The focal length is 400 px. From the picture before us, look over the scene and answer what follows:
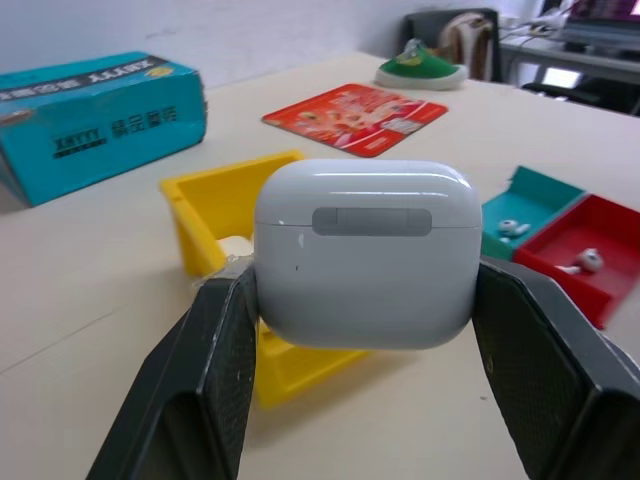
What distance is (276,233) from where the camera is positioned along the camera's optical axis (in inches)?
3.49

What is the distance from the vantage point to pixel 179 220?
27.5 centimetres

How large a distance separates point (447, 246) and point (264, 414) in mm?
189

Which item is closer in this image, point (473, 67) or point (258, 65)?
point (258, 65)

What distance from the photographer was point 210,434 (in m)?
0.062

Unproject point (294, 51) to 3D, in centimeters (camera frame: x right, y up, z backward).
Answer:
(-4.1, 42.4, -86.7)

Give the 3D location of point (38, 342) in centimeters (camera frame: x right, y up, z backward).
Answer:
(-19.3, -7.1, -27.6)

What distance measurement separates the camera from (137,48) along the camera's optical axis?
630 mm

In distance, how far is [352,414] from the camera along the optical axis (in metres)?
0.236

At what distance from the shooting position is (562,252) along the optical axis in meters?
0.356

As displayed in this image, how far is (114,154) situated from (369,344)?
1.491 ft

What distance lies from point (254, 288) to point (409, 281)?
0.036 metres

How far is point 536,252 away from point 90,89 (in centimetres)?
49.3

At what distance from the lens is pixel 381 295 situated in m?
0.087

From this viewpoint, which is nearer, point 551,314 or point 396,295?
point 551,314

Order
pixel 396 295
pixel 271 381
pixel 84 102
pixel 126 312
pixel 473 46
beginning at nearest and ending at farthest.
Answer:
pixel 396 295 < pixel 271 381 < pixel 126 312 < pixel 84 102 < pixel 473 46

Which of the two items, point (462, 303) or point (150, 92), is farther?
point (150, 92)

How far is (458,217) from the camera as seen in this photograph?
85mm

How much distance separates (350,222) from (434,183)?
2.1cm

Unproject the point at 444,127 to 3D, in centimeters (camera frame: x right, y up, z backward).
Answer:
(20.4, 18.0, -60.9)

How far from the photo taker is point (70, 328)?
0.941ft

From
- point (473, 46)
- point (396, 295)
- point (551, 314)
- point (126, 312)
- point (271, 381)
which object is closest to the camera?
point (551, 314)
